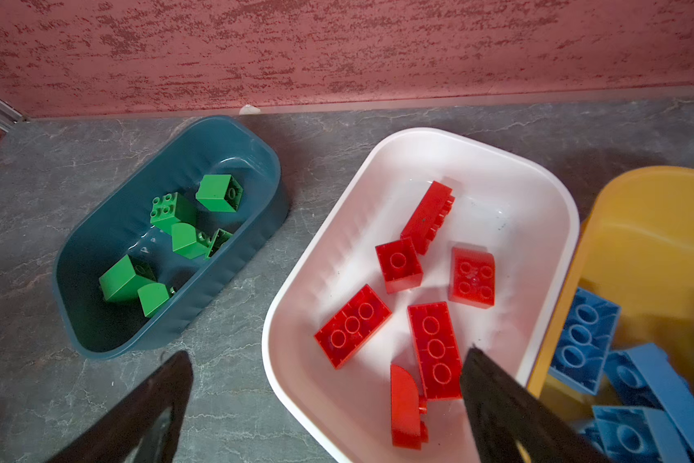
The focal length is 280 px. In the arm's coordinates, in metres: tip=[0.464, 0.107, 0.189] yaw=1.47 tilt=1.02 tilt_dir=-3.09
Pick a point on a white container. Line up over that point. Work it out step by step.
White container: pixel (514, 214)
Going straight down, the gripper lands at: (366, 378)
Gap right in the image ≈ 0.149 m
Gap up in the image ≈ 0.123 m
Image right, in the arm's axes = (cos(yaw), sin(yaw)) = (cos(1.47), sin(1.47)) = (0.101, 0.995)
Image up, in the arm's axes = (-sin(yaw), cos(yaw)) = (-0.995, 0.101)
Move = gap right · image right + gap up · image up = 0.149 · (0.101, 0.995) + 0.123 · (-0.995, 0.101) = (-0.107, 0.161) m
Target = tip + move = (0.464, 0.107) + (-0.107, 0.161) = (0.357, 0.268) m
Distance to move = √((-0.107)² + 0.161²) = 0.193 m
Lined up before the move (within 0.02 m)? 0.193 ≥ 0.02, so no
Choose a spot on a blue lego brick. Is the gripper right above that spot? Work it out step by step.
Blue lego brick: pixel (593, 317)
Going straight down, the gripper lands at: (366, 378)
Gap right in the image ≈ 0.172 m
Gap up in the image ≈ 0.035 m
Image right, in the arm's axes = (cos(yaw), sin(yaw)) = (cos(1.47), sin(1.47)) = (0.101, 0.995)
Image up, in the arm's axes = (-sin(yaw), cos(yaw)) = (-0.995, 0.101)
Move = gap right · image right + gap up · image up = 0.172 · (0.101, 0.995) + 0.035 · (-0.995, 0.101) = (-0.017, 0.175) m
Target = tip + move = (0.464, 0.107) + (-0.017, 0.175) = (0.447, 0.282) m
Distance to move = √((-0.017)² + 0.175²) = 0.176 m
Lined up (within 0.02 m)? 0.176 ≥ 0.02, so no
